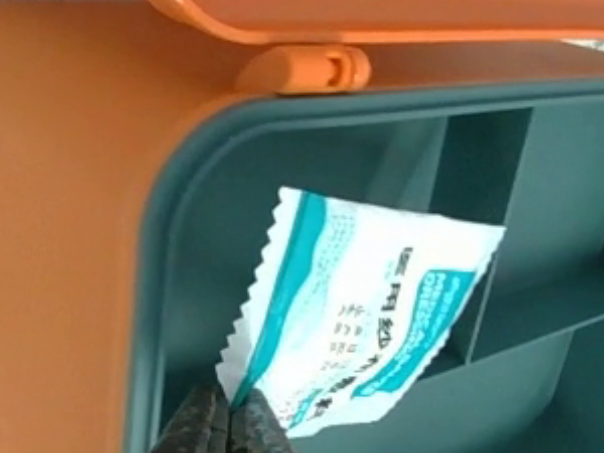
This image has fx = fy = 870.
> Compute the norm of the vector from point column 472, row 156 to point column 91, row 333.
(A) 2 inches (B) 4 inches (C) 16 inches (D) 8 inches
B
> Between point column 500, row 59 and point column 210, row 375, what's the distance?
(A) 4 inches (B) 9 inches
A
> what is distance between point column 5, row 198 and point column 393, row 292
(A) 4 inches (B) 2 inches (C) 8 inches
A
